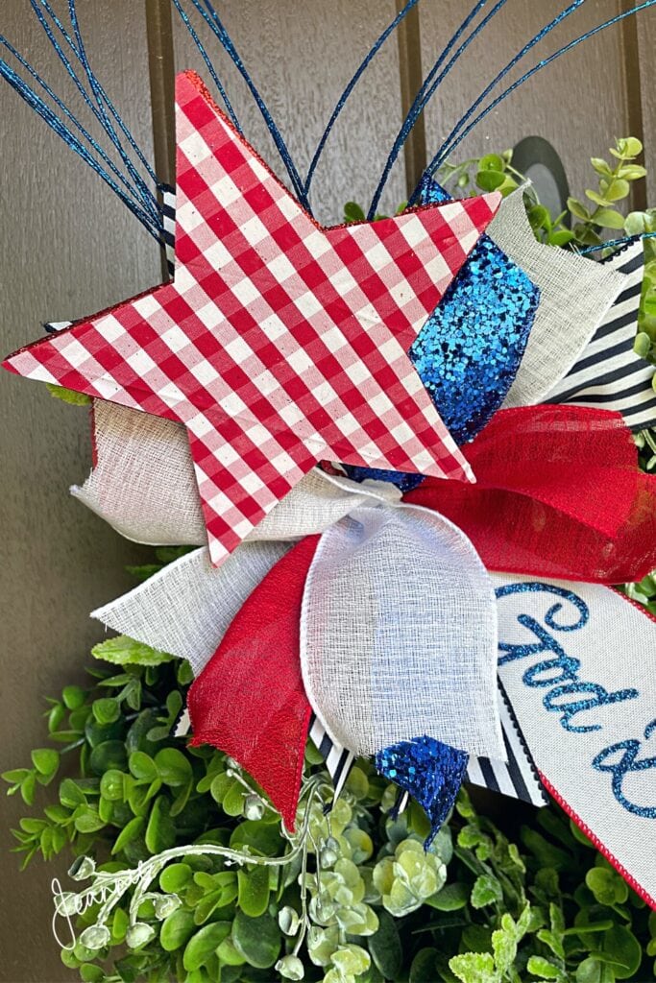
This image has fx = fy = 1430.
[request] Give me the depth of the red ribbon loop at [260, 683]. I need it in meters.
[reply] 0.650 meters.
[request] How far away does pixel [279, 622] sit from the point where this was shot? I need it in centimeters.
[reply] 66.5 centimeters.
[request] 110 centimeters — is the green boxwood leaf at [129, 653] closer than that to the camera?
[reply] Yes.
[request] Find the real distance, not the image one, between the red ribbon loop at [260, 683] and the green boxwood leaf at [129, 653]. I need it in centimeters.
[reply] 11.4 centimeters.
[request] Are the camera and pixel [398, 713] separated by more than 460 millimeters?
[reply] Yes.
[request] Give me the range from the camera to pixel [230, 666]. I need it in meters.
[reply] 0.655 meters.
